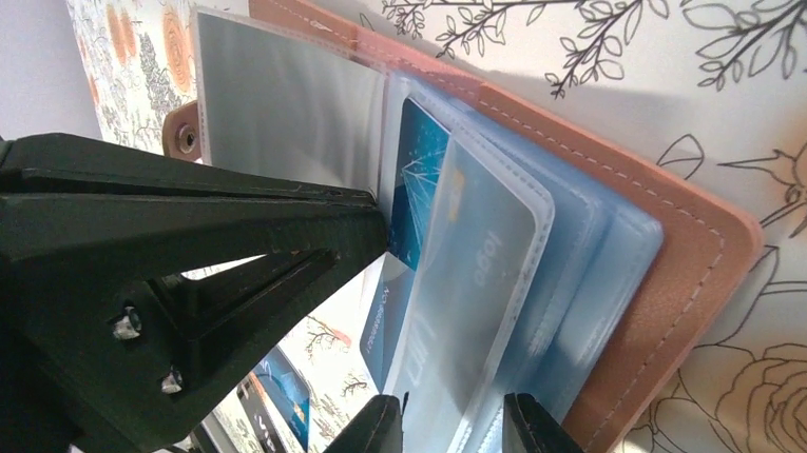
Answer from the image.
To tow the floral table cover located at [737, 89] toward the nearer side edge of the picture, do you pull it right? yes
If an ultrasonic sensor beside the lens pinged both, which echo would return first: the blue VIP credit card located at [423, 137] or the leather located at [712, 244]? the leather
After turning the image a quarter turn counterclockwise, would the leather located at [712, 244] sit above or below the blue VIP credit card located at [423, 137]? above
Sorting the image centre and the leather located at [712, 244] by x ascending, which comes first, the centre or the object? the centre
To drag the floral table cover located at [737, 89] away from the centre of the photo, which way should it be pulled, right or left? right
